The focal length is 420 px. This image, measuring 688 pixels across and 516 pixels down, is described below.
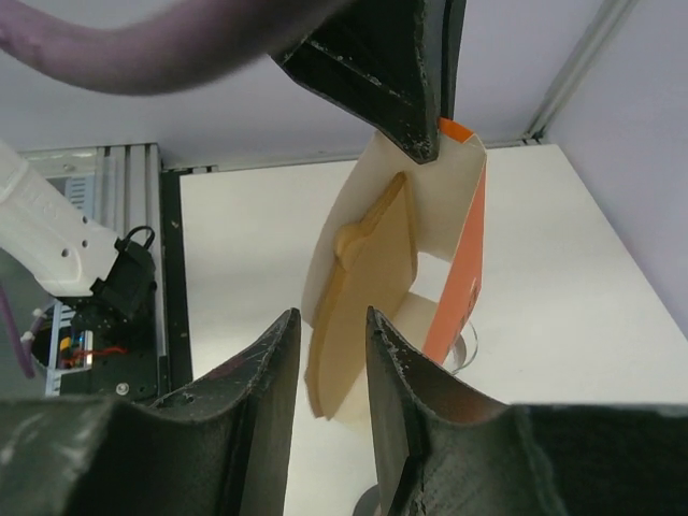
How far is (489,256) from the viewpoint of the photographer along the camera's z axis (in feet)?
2.158

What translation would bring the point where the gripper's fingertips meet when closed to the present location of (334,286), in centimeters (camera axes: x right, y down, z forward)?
(-0.1, -0.8, 5.9)

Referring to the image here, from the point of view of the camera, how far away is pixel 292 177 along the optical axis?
687 mm

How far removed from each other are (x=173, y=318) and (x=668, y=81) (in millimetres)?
780

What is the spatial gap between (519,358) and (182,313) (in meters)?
0.456

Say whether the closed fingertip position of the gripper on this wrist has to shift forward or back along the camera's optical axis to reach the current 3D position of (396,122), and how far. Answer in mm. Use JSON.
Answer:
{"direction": "forward", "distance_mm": 28}

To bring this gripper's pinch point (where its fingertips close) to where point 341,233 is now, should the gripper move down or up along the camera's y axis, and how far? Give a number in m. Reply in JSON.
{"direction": "up", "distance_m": 0.033}

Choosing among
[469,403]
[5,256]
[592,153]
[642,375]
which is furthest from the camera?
[592,153]

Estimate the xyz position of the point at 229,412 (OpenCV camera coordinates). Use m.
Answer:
(-0.018, 0.023, 0.064)

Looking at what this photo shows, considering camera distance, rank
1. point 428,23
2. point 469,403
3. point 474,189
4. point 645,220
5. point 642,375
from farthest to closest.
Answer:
point 645,220 > point 642,375 > point 474,189 > point 428,23 > point 469,403

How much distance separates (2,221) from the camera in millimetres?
316

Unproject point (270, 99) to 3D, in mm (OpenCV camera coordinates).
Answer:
(-117, -258, 668)

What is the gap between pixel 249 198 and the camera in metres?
0.653

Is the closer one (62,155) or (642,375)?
(642,375)

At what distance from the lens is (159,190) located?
2.107ft

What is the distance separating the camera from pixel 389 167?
8.16 inches

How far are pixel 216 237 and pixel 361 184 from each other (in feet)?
1.474

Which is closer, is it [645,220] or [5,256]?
[5,256]

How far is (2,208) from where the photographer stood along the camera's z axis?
310mm

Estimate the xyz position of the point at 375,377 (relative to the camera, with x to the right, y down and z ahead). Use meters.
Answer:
(0.009, 0.032, 0.115)

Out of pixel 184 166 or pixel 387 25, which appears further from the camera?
pixel 184 166

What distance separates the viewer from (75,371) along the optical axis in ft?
1.589

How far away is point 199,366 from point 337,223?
1.255ft

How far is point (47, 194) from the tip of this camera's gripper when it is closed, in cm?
31.5

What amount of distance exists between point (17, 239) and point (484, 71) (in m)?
0.708

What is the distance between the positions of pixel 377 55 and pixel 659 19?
705mm

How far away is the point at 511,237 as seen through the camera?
0.683 metres
